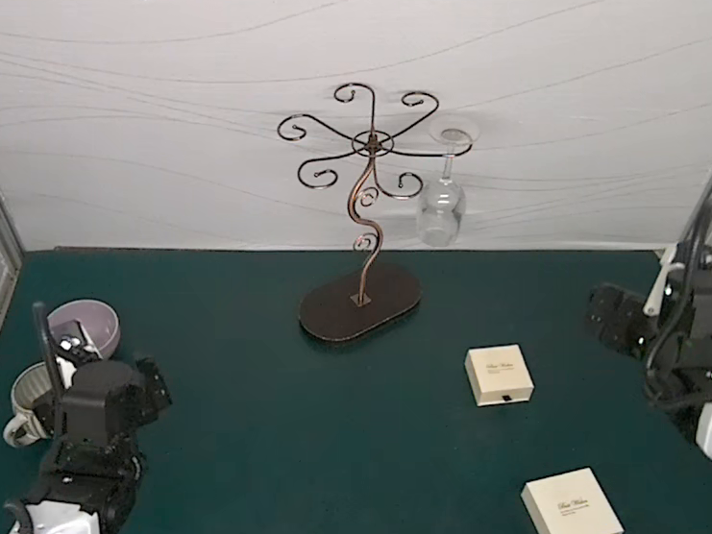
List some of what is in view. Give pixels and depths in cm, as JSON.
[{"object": "dark oval stand base", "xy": [343, 306], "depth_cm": 114.3}, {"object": "bronze scroll stand rod", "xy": [378, 245], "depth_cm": 107.3}, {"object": "clear wine glass", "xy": [444, 203], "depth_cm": 98.3}]
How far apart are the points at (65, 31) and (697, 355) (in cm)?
87.9
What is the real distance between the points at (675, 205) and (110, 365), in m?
1.001
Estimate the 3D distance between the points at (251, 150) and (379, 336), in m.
0.358
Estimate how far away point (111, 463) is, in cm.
65.5
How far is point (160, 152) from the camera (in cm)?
109.1
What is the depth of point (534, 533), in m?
0.921
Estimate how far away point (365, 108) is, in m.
0.983
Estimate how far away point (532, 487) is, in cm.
92.8
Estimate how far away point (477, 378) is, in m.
1.039
